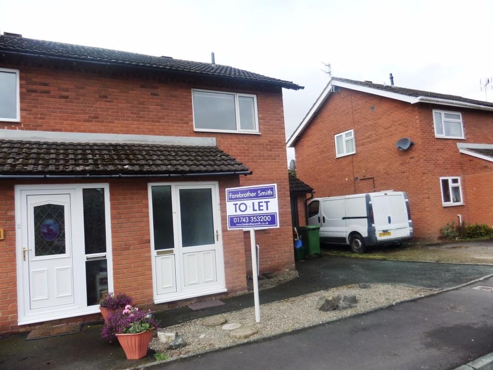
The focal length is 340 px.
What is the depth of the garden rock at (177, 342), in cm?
406.4
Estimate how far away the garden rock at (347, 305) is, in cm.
512.5
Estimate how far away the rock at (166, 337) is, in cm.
428.3
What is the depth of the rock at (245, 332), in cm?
440.6
